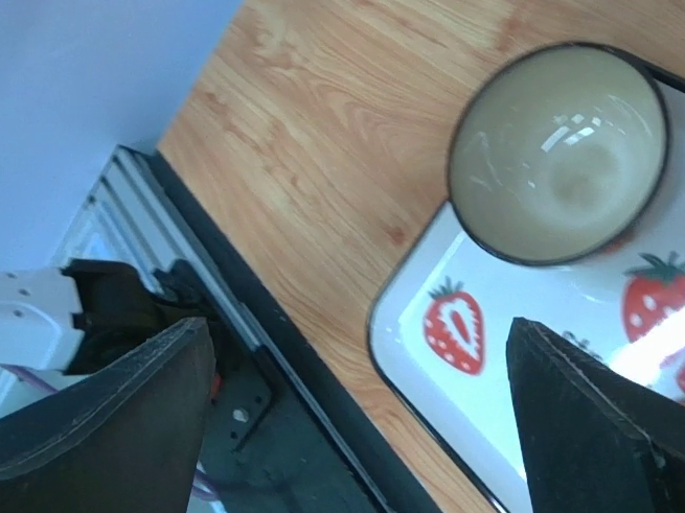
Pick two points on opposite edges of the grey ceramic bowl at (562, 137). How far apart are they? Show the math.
Actual size: about 12.8 cm
Edges: (449, 197), (665, 111)
Size in the image = sqrt((665 - 449)^2 + (197 - 111)^2) = 232 px
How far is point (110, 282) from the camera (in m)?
0.519
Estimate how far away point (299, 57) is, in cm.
63.0
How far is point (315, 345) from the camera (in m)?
0.545
